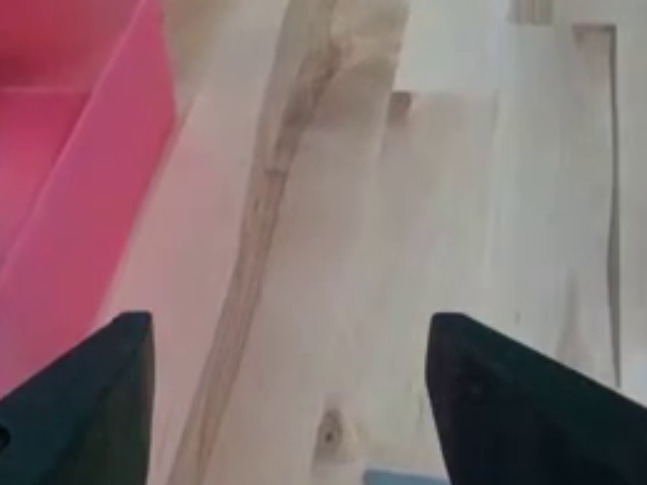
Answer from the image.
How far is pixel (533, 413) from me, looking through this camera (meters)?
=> 0.081
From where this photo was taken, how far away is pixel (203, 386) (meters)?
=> 0.276
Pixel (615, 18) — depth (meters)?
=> 0.355
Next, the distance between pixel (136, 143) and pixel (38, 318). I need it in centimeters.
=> 8.9
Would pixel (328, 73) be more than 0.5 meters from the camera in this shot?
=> no
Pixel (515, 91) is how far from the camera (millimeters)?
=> 338
